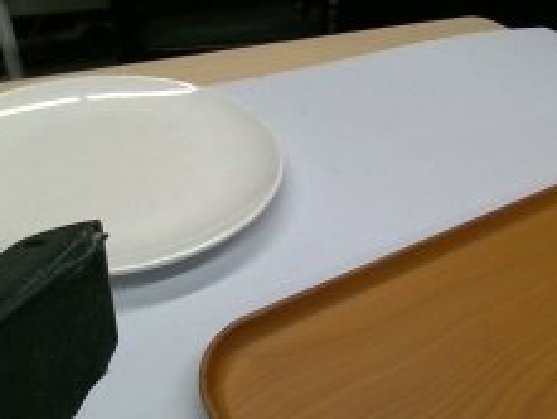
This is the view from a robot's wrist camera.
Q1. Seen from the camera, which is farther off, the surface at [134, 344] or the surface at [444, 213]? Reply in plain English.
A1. Comparing how far the surface at [134, 344] and the surface at [444, 213] are from the camera, the farther is the surface at [444, 213].

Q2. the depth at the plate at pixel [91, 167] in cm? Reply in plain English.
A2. Along the camera's viewing axis, the plate at pixel [91, 167] is 33.3 cm out.

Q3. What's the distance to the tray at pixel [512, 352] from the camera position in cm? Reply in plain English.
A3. The distance from the camera to the tray at pixel [512, 352] is 23.9 cm.

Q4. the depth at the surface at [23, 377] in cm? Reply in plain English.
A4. Measured from the camera, the surface at [23, 377] is 7.0 cm away.

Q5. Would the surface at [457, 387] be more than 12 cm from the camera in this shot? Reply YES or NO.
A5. YES

